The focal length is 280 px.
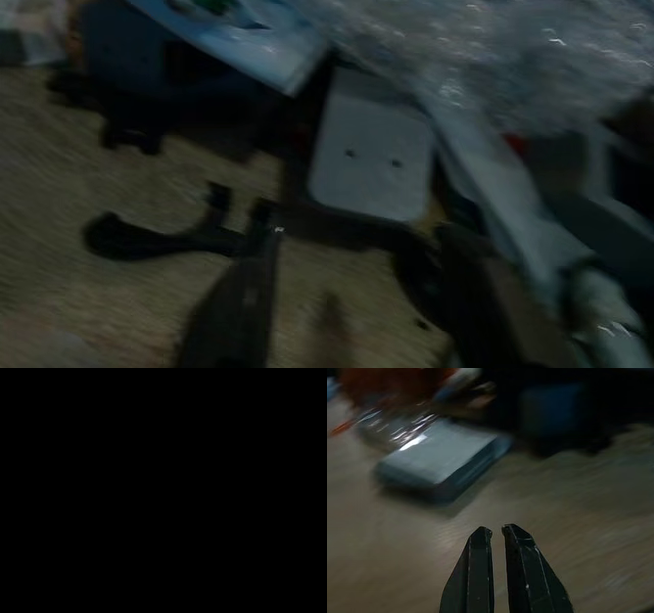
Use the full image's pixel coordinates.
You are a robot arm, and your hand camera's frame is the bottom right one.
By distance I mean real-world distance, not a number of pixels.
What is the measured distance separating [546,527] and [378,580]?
110 millimetres

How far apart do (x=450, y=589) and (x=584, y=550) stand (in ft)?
0.38

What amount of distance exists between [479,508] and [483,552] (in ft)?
0.39

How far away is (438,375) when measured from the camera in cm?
33.2

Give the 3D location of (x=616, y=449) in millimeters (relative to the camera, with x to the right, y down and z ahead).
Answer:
(113, -36, 253)

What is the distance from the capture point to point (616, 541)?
172 millimetres

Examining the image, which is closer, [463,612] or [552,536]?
[463,612]

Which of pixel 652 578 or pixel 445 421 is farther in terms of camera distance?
pixel 445 421

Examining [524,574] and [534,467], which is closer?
[524,574]

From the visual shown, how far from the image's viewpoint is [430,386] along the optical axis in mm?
337

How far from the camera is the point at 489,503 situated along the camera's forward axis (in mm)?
207

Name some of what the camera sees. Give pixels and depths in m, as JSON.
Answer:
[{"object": "grey box", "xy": [439, 459], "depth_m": 0.220}]

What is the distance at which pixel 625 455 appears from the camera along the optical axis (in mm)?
245

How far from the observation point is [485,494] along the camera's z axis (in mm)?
217

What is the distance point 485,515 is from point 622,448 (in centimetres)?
14.6

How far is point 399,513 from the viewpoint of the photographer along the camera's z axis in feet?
0.68

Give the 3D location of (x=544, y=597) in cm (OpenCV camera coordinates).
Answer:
(1.3, 2.7, 6.9)

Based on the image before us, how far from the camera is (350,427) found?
35.4 centimetres
